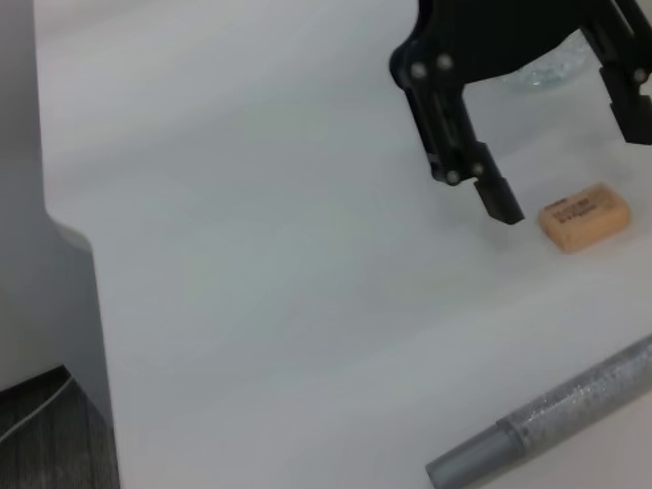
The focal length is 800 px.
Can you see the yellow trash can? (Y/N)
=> N
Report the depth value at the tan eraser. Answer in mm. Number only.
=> 343
